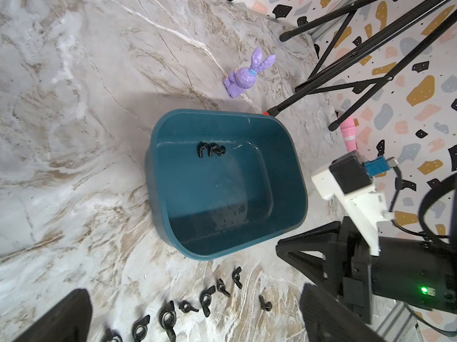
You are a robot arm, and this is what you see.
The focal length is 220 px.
The left/right displacement of the purple bunny relative to the tool tip is 7 centimeters to the right.
The purple bunny lies ahead of the gripper tips, along the gripper axis, by 33 centimeters.
